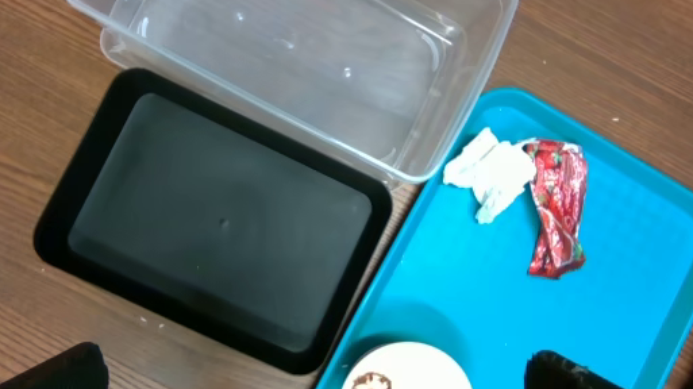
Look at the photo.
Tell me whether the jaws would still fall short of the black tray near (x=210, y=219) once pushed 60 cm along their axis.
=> no
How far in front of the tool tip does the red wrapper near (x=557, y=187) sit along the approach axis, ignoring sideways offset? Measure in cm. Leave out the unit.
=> 32
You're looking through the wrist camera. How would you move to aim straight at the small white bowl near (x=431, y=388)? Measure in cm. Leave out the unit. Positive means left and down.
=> (-10, +25)
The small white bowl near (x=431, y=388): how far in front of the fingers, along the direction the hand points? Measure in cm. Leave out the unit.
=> 22
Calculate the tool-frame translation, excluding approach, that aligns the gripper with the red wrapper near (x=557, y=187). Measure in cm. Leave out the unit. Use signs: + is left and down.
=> (-23, +9)
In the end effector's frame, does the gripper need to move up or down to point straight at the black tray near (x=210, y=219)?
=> down
